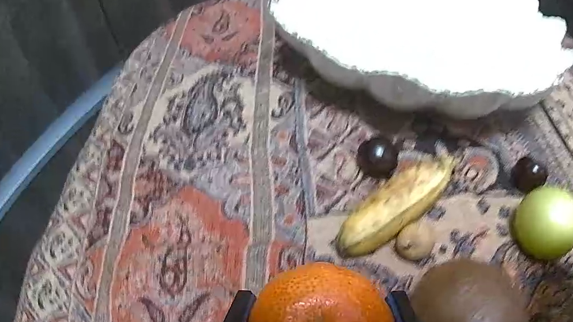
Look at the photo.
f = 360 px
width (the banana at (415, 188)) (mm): 27
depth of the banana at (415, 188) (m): 0.211
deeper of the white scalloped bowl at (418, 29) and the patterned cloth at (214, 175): white scalloped bowl
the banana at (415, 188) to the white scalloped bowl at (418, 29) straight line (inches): 6.7
